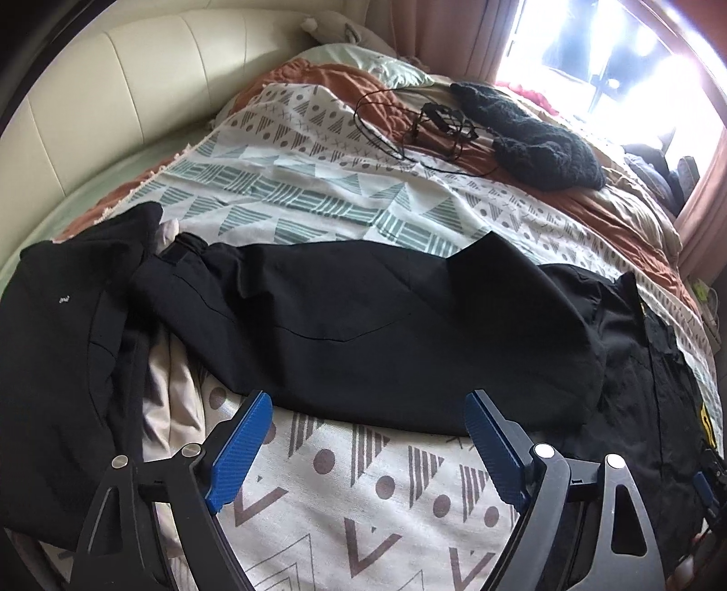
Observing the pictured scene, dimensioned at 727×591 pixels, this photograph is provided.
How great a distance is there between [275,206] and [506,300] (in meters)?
0.308

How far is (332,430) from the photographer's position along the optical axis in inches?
7.08

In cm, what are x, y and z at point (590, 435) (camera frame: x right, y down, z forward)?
(23.4, 12.3, 20.0)

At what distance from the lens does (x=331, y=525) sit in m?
0.141

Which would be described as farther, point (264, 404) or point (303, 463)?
point (303, 463)

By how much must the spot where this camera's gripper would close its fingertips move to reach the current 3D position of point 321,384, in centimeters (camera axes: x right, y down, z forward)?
(-3.1, 1.4, 6.3)

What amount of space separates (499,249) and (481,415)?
0.821 feet

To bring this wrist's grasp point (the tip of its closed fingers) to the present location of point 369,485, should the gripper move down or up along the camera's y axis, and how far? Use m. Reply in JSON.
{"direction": "down", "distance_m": 0.077}

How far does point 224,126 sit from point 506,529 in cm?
74.3

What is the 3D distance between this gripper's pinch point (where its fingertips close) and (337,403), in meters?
0.067

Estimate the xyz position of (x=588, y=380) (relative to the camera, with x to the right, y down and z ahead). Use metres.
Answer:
(0.225, 0.064, 0.210)

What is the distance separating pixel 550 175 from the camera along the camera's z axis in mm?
492

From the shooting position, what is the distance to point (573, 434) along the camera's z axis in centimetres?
18.8

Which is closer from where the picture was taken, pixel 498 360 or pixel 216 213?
pixel 498 360

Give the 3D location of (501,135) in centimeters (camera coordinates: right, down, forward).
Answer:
(39.6, -52.6, 61.5)

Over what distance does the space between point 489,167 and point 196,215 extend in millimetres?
600

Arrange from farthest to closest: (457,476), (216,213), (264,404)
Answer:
(216,213) → (457,476) → (264,404)

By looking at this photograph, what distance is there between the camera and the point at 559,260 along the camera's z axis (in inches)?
15.43

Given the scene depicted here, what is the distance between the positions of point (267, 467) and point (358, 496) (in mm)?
62

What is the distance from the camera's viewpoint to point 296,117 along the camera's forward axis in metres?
0.449

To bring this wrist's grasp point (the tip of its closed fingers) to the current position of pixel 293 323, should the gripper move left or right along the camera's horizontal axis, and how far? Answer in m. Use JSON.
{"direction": "left", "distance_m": 0.056}

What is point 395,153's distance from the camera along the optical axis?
19.21 inches

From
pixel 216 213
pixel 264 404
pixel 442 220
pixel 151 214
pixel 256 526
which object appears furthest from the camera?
pixel 442 220

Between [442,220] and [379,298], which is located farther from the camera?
[442,220]

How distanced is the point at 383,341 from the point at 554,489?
0.622ft

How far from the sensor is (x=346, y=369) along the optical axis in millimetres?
207

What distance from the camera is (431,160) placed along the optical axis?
1.673ft
